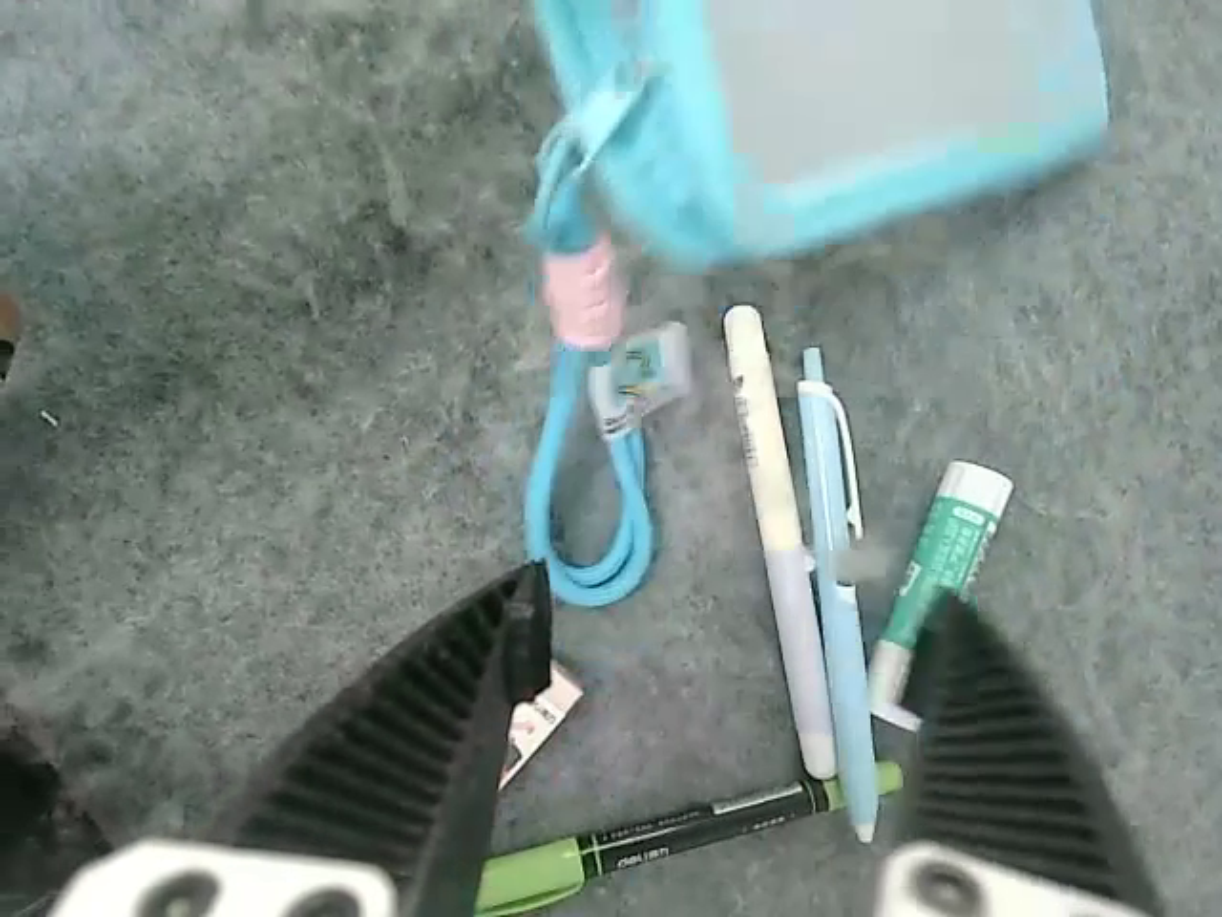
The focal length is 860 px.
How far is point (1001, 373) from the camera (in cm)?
27.7
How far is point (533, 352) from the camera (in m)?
0.250
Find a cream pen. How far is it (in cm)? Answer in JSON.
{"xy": [776, 516], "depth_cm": 25.4}
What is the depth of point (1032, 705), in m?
0.100
